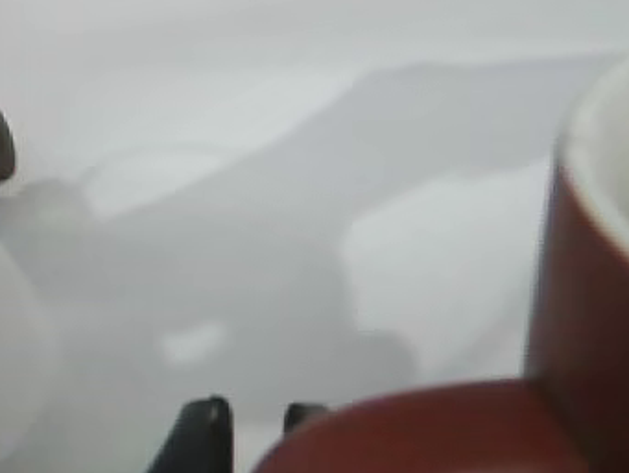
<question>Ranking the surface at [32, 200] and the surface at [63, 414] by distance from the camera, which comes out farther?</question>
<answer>The surface at [32, 200].</answer>
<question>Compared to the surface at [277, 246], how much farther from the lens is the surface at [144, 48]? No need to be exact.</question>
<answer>About 14 cm.</answer>
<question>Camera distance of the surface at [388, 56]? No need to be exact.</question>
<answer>About 40 cm.</answer>
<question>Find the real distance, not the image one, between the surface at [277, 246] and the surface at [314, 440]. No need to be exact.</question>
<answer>About 24 cm.</answer>
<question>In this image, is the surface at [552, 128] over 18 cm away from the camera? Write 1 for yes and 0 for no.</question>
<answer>1</answer>
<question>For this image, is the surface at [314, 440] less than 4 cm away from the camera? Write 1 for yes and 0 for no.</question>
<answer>0</answer>
